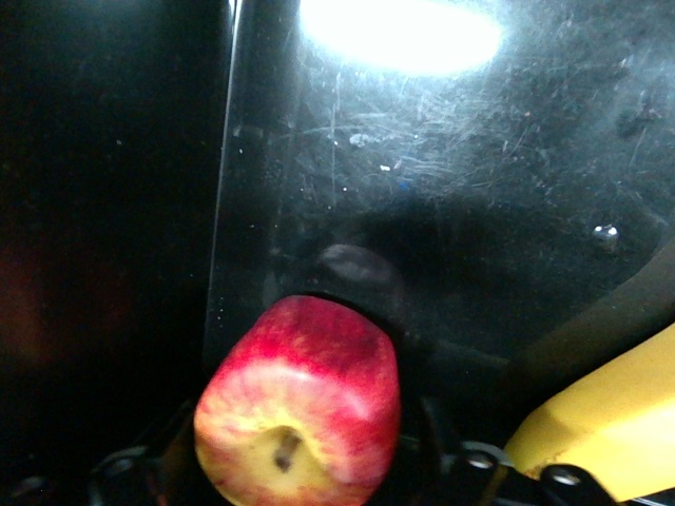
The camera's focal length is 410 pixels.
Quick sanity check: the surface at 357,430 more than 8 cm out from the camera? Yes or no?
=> yes
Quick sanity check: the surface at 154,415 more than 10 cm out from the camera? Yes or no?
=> yes
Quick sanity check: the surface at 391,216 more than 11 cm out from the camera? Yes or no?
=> yes
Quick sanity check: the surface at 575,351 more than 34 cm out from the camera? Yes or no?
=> no
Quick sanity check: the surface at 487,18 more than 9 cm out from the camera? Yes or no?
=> yes
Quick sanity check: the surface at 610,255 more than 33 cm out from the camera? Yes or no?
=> no
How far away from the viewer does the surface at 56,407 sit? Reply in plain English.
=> Estimated at 11.2 cm.
